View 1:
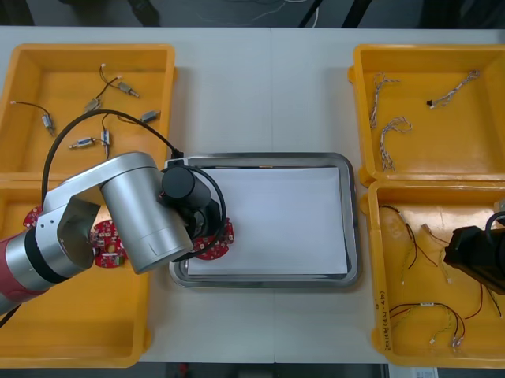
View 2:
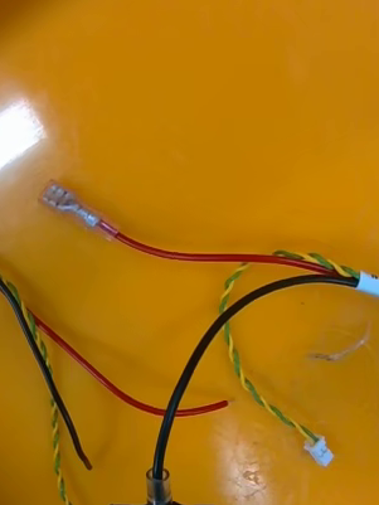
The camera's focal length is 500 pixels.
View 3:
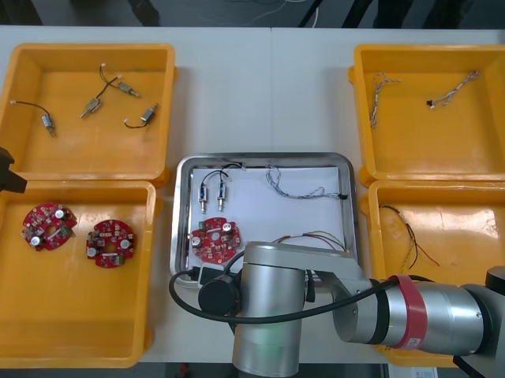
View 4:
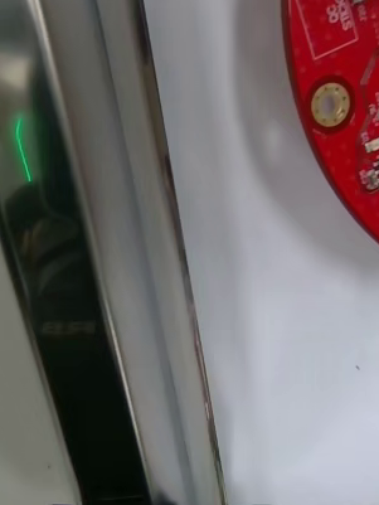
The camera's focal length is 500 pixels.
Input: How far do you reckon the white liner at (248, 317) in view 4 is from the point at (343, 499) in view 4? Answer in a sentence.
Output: Measured in 3D, the distance from the white liner at (248, 317) in view 4 to the point at (343, 499) in view 4 is 2.1 inches.
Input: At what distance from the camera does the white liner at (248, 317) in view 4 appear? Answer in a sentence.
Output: The distance between the lens and the white liner at (248, 317) in view 4 is 3.8 inches.
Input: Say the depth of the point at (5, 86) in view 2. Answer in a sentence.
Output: From where the picture was taken, the point at (5, 86) in view 2 is about 5.1 inches away.
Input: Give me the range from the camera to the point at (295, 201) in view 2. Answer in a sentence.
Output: From the lens, the point at (295, 201) in view 2 is about 5.2 inches away.
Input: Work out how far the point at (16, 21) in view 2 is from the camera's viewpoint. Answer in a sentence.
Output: The point at (16, 21) in view 2 appears at a camera distance of 4.9 inches.
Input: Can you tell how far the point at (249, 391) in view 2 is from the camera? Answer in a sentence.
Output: The estimated depth of the point at (249, 391) in view 2 from the camera is 5.8 inches.
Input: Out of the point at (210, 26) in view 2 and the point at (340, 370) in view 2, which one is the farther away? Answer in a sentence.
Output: Of the point at (210, 26) in view 2 and the point at (340, 370) in view 2, the more distant from the viewpoint is the point at (340, 370) in view 2.
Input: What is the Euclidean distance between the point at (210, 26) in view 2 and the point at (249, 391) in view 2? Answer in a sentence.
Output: Taking depth into account, the point at (210, 26) in view 2 and the point at (249, 391) in view 2 are 3.9 inches apart.
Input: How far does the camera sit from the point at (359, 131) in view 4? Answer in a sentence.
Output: Looking through the camera, the point at (359, 131) in view 4 is about 2.9 inches away.
